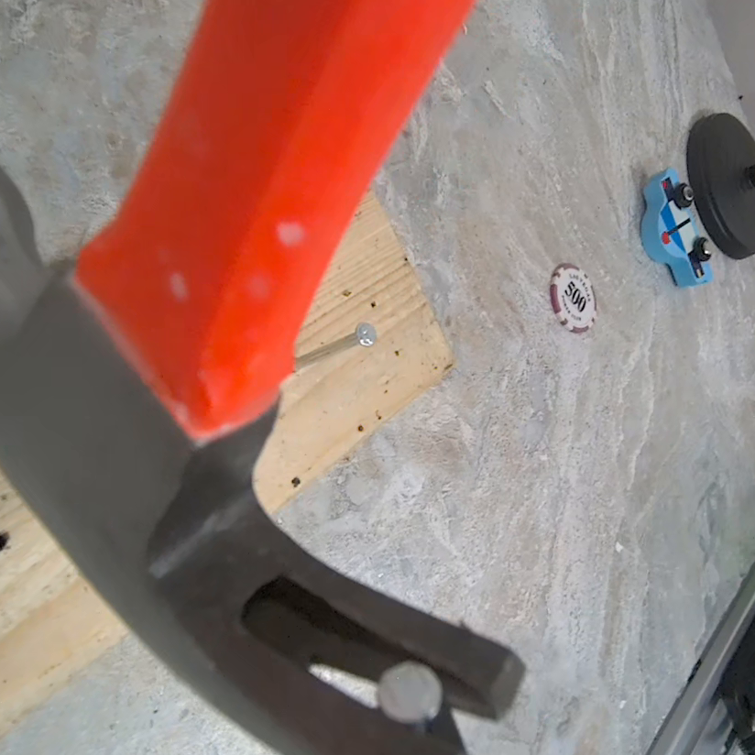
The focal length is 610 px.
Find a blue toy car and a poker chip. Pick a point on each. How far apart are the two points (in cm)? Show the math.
Blue toy car: at (678, 233), depth: about 42.5 cm
Poker chip: at (573, 297), depth: about 37.1 cm
Offset across the image: about 10.0 cm
Depth offset = 42.5 - 37.1 = 5.4 cm
Total distance = sqrt(offset across the image^2 + depth offset^2) = sqrt(10.0^2 + 5.4^2) = 11.4 cm
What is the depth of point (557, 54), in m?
0.400
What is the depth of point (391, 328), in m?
0.242
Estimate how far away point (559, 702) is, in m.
0.322
